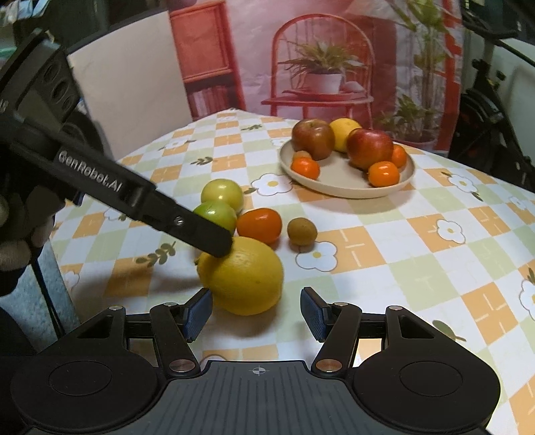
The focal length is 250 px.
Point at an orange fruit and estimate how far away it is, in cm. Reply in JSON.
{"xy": [383, 174], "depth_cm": 26.7}
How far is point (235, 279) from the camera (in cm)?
14.0
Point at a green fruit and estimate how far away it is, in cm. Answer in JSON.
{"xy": [220, 189], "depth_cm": 25.7}
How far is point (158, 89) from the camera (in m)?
1.04
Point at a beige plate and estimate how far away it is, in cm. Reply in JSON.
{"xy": [331, 177], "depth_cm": 31.5}
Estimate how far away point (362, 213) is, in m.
0.26
